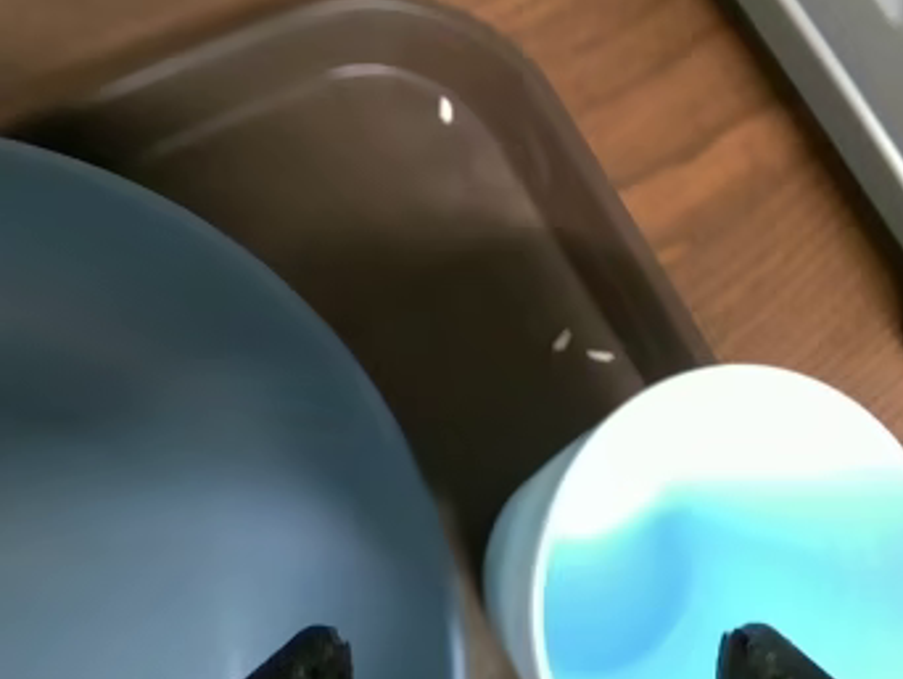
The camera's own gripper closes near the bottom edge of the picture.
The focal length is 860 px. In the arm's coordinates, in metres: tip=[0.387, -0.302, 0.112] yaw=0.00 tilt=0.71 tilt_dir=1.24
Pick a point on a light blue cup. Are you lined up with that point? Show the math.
Light blue cup: pixel (730, 511)
Spot straight below the gripper: (425, 621)
Offset right in the image: about 0.059 m
Offset up in the image: about 0.021 m
Image right, in the arm's axes = (cos(yaw), sin(yaw)) = (cos(0.00), sin(0.00)) = (1.000, 0.000)
Image up, in the arm's axes = (-sin(yaw), cos(yaw)) = (0.000, 1.000)
Move = offset right * image right + offset up * image up = 0.059 * (1.000, 0.000) + 0.021 * (0.000, 1.000) = (0.059, 0.021) m
New position = tip + move = (0.387, -0.302) + (0.059, 0.021) = (0.446, -0.281) m
Distance to move = sqrt(0.059^2 + 0.021^2) = 0.063 m
Lined up (within 0.02 m)? 0.063 >= 0.02, so no
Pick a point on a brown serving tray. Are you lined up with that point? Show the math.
Brown serving tray: pixel (360, 136)
Spot straight below the gripper: (425, 621)
Offset right in the image: about -0.014 m
Offset up in the image: about 0.117 m
Image right, in the arm's axes = (cos(yaw), sin(yaw)) = (cos(0.00), sin(0.00)) = (1.000, 0.000)
Image up, in the arm's axes = (-sin(yaw), cos(yaw)) = (0.000, 1.000)
Move = offset right * image right + offset up * image up = -0.014 * (1.000, 0.000) + 0.117 * (0.000, 1.000) = (-0.014, 0.117) m
New position = tip + move = (0.387, -0.302) + (-0.014, 0.117) = (0.373, -0.185) m
Distance to move = sqrt((-0.014)^2 + 0.117^2) = 0.118 m
Lined up (within 0.02 m)? 0.118 >= 0.02, so no
